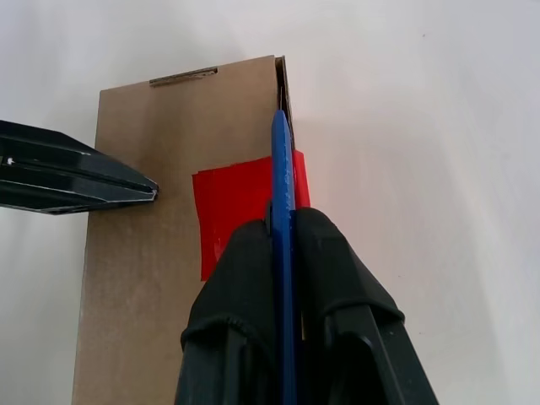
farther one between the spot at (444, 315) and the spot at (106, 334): the spot at (444, 315)
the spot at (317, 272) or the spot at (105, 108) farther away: the spot at (105, 108)
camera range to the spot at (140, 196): 12.2 centimeters
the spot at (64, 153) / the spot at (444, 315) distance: 17.5 centimeters
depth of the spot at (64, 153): 11.8 centimeters
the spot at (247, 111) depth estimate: 13.1 centimeters
